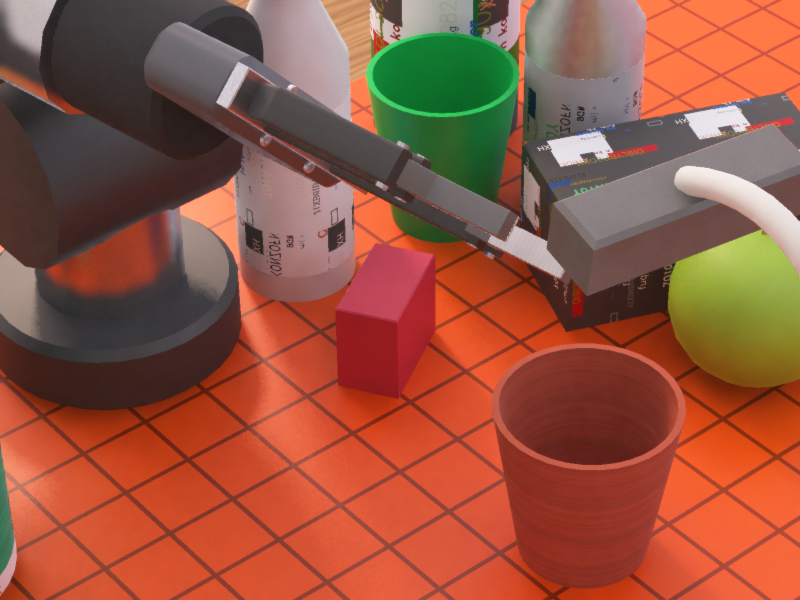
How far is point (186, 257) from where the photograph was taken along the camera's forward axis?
3.730ft

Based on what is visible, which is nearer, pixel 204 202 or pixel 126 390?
pixel 126 390

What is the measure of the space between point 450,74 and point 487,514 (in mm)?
257

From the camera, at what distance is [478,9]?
1206mm

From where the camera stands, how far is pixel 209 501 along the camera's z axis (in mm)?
1058

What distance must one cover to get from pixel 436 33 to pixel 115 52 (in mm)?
326

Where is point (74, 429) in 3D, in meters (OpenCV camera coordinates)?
(-0.145, 0.058, 1.096)

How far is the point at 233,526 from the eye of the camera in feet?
3.43

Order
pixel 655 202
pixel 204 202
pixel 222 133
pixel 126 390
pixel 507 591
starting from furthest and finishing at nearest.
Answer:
pixel 204 202 > pixel 126 390 > pixel 507 591 > pixel 222 133 > pixel 655 202

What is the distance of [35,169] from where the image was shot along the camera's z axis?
1.02 m

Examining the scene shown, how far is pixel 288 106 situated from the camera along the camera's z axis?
0.83 metres

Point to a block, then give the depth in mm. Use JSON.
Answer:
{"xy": [386, 320], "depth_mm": 1083}

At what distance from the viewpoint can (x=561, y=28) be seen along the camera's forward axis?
3.767 ft

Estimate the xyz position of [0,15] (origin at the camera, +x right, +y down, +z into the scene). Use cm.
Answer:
(-15.0, -10.7, 92.5)

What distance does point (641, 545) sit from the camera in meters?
1.01

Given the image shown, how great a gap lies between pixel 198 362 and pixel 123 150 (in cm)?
11.8

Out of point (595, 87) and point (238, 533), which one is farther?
point (595, 87)

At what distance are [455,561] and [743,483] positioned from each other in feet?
0.44
